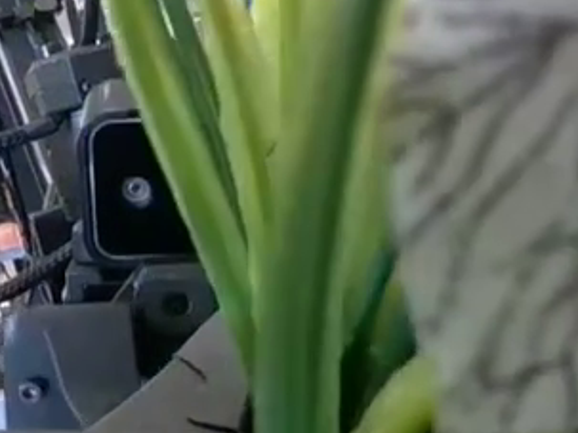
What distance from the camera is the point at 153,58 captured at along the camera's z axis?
80 millimetres

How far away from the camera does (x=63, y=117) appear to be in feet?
0.733

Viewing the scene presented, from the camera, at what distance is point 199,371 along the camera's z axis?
0.071 meters

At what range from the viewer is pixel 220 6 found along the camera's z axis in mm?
78

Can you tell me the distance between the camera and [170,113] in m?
0.080

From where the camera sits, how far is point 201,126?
0.081m

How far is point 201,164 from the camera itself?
0.080 m

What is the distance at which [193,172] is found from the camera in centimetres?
8.0

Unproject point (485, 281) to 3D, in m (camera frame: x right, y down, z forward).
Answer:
(0.015, 0.005, 0.049)

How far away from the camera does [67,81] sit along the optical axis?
218mm
